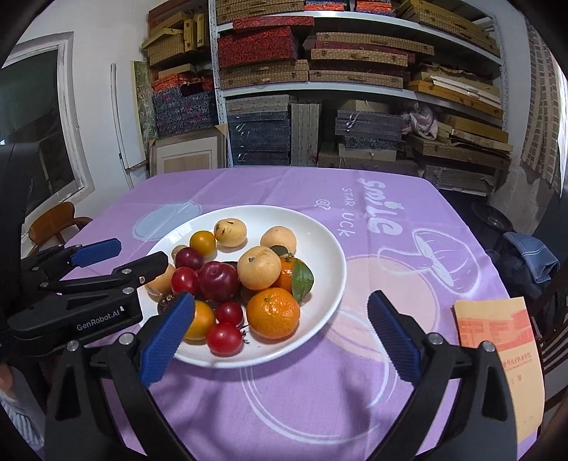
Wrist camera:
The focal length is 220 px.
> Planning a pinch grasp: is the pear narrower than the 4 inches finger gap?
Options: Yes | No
Yes
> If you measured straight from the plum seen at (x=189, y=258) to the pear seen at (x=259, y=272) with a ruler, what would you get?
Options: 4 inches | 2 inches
4 inches
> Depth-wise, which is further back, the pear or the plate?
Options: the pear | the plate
the plate
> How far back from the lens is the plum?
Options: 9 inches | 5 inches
9 inches
